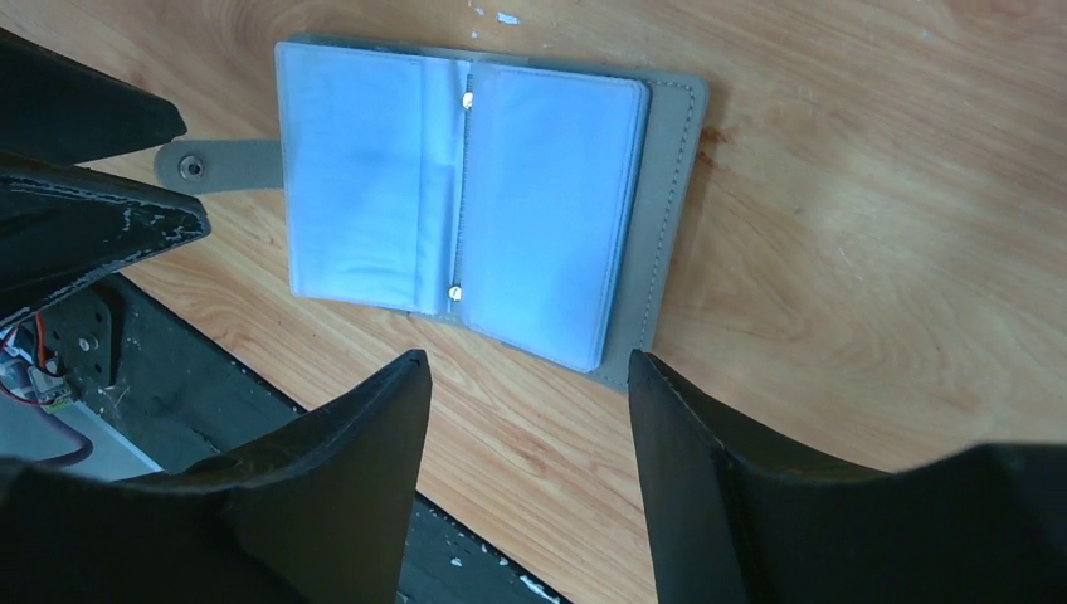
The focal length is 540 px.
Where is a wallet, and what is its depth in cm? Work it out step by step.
Pixel: (480, 170)
Edge pixels: (390, 309), (450, 49)
Apparent span = sqrt((450 - 390)^2 + (309 - 49)^2) = 267 px
Actual span ≈ 9.9 cm
Depth = focal length * actual span / apparent span = 540 * 9.9 / 267 = 20.0 cm
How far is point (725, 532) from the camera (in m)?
0.072
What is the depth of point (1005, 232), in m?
0.142
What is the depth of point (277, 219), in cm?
24.8
